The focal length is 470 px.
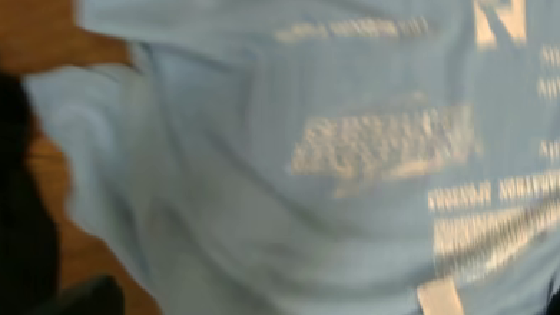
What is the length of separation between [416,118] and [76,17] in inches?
8.41

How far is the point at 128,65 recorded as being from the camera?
28.9cm

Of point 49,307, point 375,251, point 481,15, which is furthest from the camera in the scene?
point 375,251

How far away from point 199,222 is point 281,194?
5.5 centimetres

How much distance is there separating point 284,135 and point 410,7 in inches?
4.41

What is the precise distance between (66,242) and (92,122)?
78 millimetres

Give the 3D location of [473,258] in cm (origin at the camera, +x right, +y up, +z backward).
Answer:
(13.2, -6.9, -30.7)

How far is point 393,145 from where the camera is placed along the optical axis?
0.294 m

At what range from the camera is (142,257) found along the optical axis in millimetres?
311

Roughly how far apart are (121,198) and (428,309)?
21.5cm

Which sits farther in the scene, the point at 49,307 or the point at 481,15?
the point at 481,15

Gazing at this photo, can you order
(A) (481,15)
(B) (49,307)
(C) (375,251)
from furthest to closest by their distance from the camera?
(C) (375,251), (A) (481,15), (B) (49,307)

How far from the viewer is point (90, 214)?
0.306 m

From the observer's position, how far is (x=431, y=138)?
0.293 m

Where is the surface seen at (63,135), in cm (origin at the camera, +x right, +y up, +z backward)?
(-12.9, 1.4, -29.7)

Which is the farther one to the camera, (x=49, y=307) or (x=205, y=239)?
(x=205, y=239)

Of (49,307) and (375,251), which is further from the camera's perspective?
(375,251)

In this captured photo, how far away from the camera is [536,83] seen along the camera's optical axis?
0.285 m

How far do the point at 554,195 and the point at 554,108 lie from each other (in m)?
0.060

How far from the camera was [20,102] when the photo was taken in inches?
11.27

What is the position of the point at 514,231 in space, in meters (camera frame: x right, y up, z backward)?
(0.160, -0.051, -0.303)

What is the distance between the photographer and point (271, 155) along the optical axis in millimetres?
297

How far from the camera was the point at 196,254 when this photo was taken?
310mm
